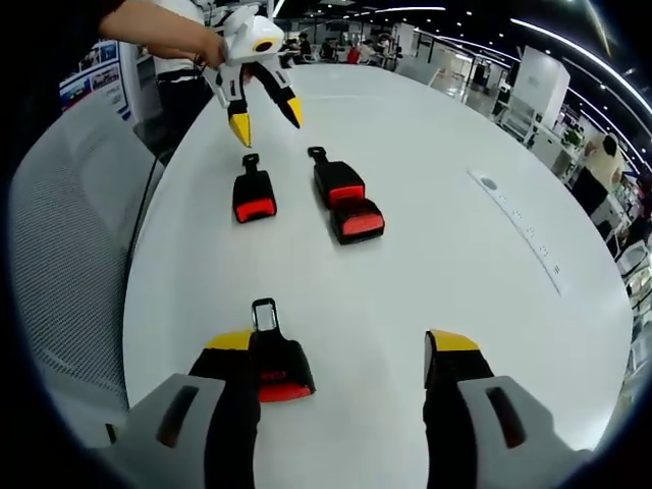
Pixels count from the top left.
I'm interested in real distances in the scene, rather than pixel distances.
Q: If I drew a straight line from the point at x=378, y=245 to the point at x=364, y=359, how long would it be?
A: 12.3 cm
Q: If I drew a straight line from the point at x=245, y=73 to the point at x=408, y=114, how long would it be?
A: 46.2 cm
Q: If I drew a straight line from the point at x=453, y=131 to the point at x=321, y=362, how long would it be?
A: 64.5 cm
